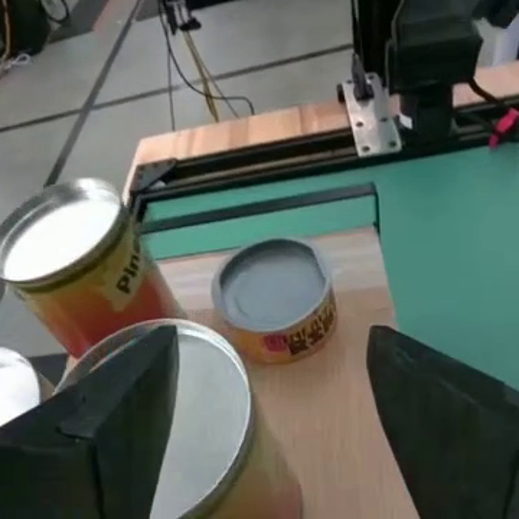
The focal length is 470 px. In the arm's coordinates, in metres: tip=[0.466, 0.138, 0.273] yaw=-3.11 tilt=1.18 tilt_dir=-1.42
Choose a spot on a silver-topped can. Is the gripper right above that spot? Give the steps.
Silver-topped can: pixel (199, 411)
Spot straight below the gripper: below the picture
Gap right in the picture ≈ -0.029 m
Gap up in the picture ≈ 0.003 m
Picture right, in the arm's axes = (cos(yaw), sin(yaw)) = (cos(-3.11), sin(-3.11)) = (-1.000, -0.032)
Picture up, in the arm's axes = (-sin(yaw), cos(yaw)) = (0.032, -1.000)
Move = gap right × picture right + gap up × picture up = -0.029 × (-1.000, -0.032) + 0.003 × (0.032, -1.000) = (0.029, -0.002) m
Target = tip + move = (0.466, 0.138) + (0.029, -0.002) = (0.495, 0.136) m
Length of the move = √(0.029² + (-0.002)²) = 0.029 m
Lined up (within 0.02 m)? 0.029 ≥ 0.02, so no
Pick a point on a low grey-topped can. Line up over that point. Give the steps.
Low grey-topped can: pixel (276, 296)
Spot straight below the gripper: below the picture
Gap right in the picture ≈ -0.014 m
Gap up in the picture ≈ 0.099 m
Picture right, in the arm's axes = (cos(yaw), sin(yaw)) = (cos(-3.11), sin(-3.11)) = (-1.000, -0.032)
Picture up, in the arm's axes = (-sin(yaw), cos(yaw)) = (0.032, -1.000)
Move = gap right × picture right + gap up × picture up = -0.014 × (-1.000, -0.032) + 0.099 × (0.032, -1.000) = (0.017, -0.099) m
Target = tip + move = (0.466, 0.138) + (0.017, -0.099) = (0.483, 0.039) m
Length of the move = √(0.017² + (-0.099)²) = 0.100 m
Lined up before moving (within 0.02 m)? 0.100 ≥ 0.02, so no
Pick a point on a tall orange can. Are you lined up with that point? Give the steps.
Tall orange can: pixel (77, 274)
Spot straight below the gripper: below the picture
Gap right in the picture ≈ -0.088 m
Gap up in the picture ≈ 0.075 m
Picture right, in the arm's axes = (cos(yaw), sin(yaw)) = (cos(-3.11), sin(-3.11)) = (-1.000, -0.032)
Picture up, in the arm's axes = (-sin(yaw), cos(yaw)) = (0.032, -1.000)
Move = gap right × picture right + gap up × picture up = -0.088 × (-1.000, -0.032) + 0.075 × (0.032, -1.000) = (0.090, -0.072) m
Target = tip + move = (0.466, 0.138) + (0.090, -0.072) = (0.556, 0.066) m
Length of the move = √(0.090² + (-0.072)²) = 0.115 m
Lined up (within 0.02 m)? 0.115 ≥ 0.02, so no
